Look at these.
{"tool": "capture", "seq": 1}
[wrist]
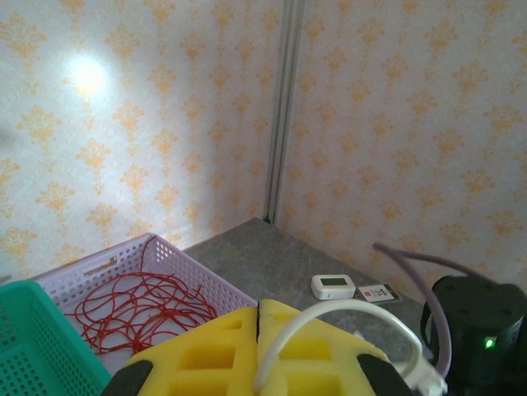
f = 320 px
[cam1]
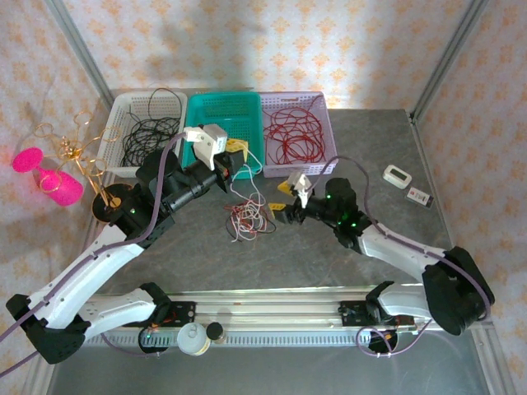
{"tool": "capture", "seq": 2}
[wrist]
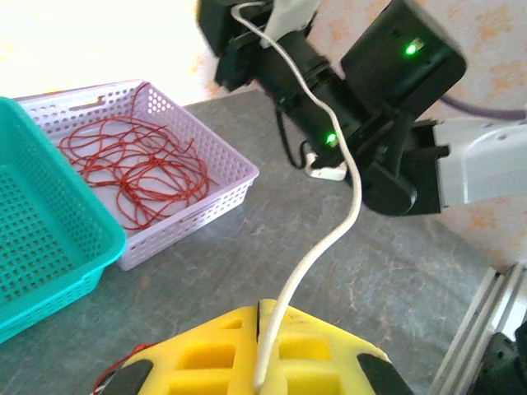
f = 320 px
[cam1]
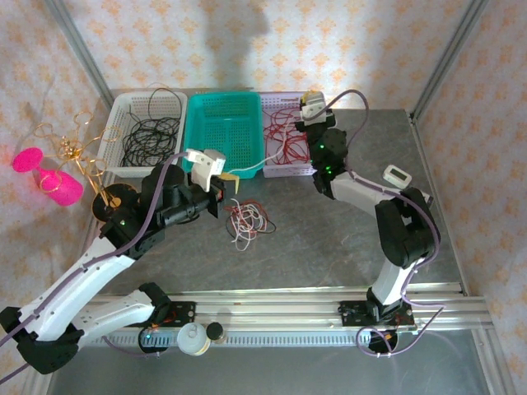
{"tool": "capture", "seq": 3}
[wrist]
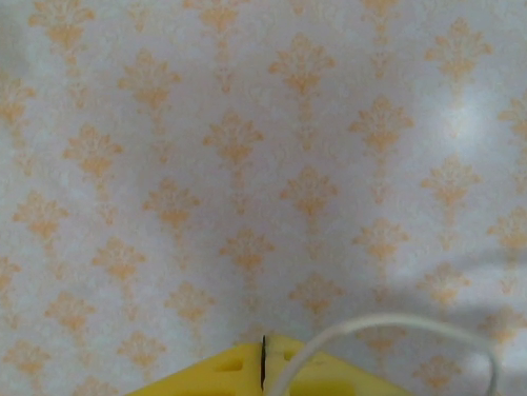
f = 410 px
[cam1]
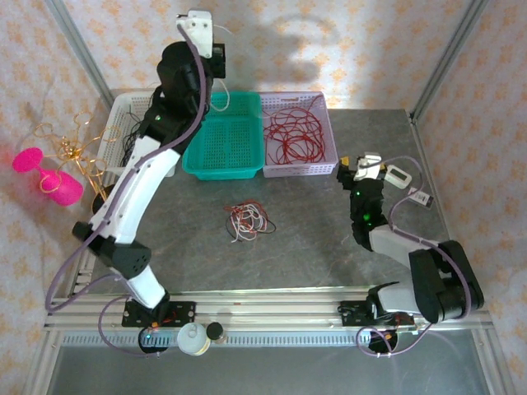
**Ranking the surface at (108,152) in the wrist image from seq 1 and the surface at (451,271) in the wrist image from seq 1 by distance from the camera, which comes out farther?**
the surface at (451,271) in the wrist image from seq 1

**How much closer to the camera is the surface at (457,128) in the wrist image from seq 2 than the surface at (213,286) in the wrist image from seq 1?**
35.9 cm

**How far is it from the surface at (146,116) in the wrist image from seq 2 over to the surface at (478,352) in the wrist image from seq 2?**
72.6 cm

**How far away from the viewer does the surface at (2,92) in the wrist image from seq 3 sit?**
39.5 cm

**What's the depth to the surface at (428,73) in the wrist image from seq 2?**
21.6 cm

